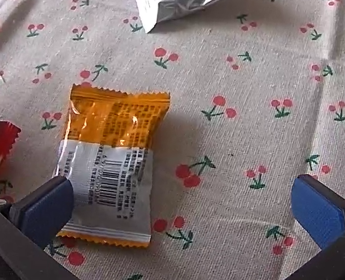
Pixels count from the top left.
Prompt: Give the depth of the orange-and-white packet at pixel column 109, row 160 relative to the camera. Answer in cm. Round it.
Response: around 16 cm

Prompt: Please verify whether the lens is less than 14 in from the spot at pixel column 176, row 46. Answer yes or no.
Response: yes

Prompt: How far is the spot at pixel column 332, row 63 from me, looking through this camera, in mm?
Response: around 197 mm

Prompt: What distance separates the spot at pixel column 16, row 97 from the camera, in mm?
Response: around 197 mm

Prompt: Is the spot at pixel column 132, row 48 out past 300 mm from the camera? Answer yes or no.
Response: no

